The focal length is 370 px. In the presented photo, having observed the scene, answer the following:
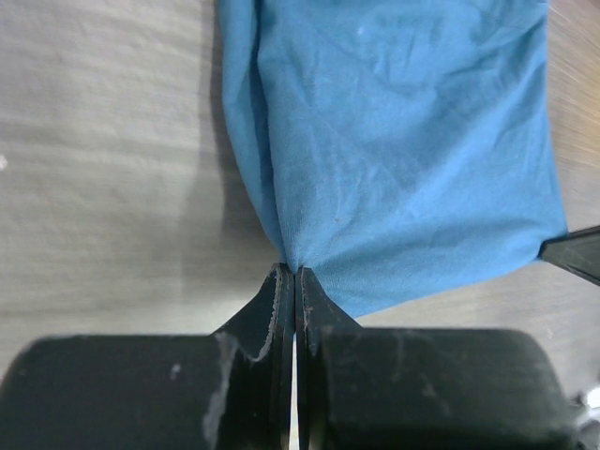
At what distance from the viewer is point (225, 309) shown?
184mm

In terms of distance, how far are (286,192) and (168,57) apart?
7.7 centimetres

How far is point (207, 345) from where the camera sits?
34 millimetres

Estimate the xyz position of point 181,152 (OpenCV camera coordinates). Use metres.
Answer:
(-0.053, -0.033, 0.162)

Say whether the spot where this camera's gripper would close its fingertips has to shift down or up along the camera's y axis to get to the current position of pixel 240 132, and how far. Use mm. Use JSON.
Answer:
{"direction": "up", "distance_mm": 56}

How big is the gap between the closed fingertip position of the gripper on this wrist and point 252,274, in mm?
46

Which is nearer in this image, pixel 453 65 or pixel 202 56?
pixel 202 56

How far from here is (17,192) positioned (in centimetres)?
13.1

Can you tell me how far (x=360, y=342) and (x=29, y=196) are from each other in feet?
0.481

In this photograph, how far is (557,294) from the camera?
0.402m

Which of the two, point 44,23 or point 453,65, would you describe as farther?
point 453,65

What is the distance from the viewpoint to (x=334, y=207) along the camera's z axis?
15.9 centimetres

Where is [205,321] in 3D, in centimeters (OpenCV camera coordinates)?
(-4.6, 4.6, 17.9)

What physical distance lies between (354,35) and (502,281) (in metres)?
0.262

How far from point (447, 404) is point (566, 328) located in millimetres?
508

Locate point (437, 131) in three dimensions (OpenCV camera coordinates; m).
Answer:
(0.080, -0.056, 0.215)

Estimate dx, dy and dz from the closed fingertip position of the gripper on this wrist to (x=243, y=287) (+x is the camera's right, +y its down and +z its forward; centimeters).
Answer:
(-2.6, 1.2, 3.8)

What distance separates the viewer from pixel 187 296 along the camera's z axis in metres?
0.172

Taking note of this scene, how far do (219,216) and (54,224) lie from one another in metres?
0.066

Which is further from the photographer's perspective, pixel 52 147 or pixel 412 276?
pixel 412 276

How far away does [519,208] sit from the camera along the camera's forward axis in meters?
0.248

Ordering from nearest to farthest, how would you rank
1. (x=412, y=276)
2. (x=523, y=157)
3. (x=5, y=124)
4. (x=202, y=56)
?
(x=5, y=124) < (x=202, y=56) < (x=412, y=276) < (x=523, y=157)

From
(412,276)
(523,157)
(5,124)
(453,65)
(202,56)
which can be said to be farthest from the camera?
(523,157)

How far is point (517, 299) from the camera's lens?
0.353 m

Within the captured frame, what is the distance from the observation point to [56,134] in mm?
136

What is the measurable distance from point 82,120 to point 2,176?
0.111 feet

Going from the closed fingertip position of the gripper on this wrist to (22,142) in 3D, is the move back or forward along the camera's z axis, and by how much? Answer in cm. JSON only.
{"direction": "back", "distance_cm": 1.9}
